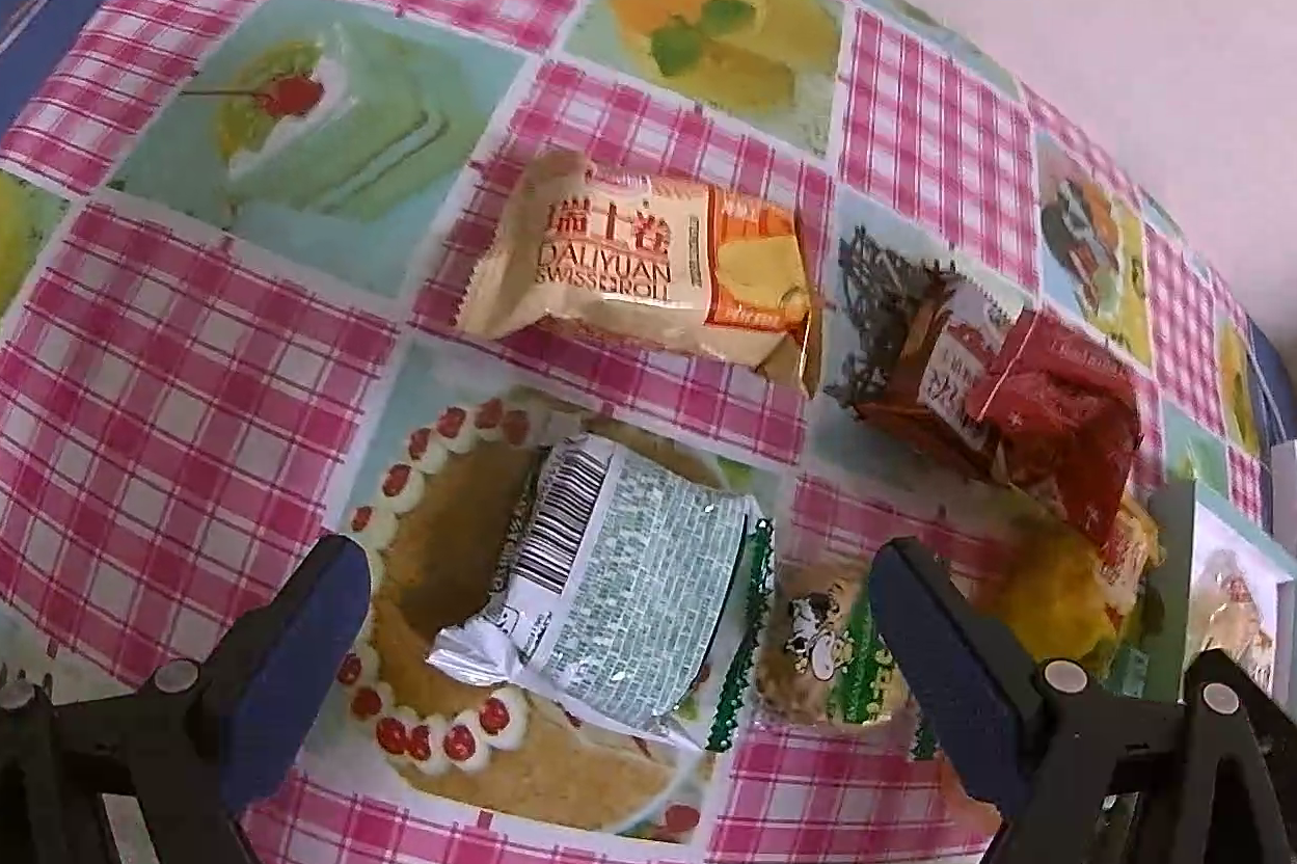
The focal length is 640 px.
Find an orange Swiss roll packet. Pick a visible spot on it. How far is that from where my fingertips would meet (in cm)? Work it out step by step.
Where the fingertips would meet: pixel (614, 530), depth ≈ 13.1 cm
Orange Swiss roll packet: pixel (650, 275), depth ≈ 15.6 cm
Forward = object depth − fingertip depth = 15.6 − 13.1 = 2.5 cm
Right of the fingertips ≈ 0.9 cm
Down from the fingertips ≈ -5.7 cm
Total distance = √(forward² + right² + down²) = √(2.5² + 0.9² + (-5.7)²) = 6.3 cm
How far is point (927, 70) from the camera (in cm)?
28.0
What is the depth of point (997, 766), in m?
0.060
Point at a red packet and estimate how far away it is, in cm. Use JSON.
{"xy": [1054, 420], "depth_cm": 16.8}
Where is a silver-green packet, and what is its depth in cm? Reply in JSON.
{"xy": [609, 613], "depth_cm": 13.2}
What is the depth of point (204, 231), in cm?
16.1
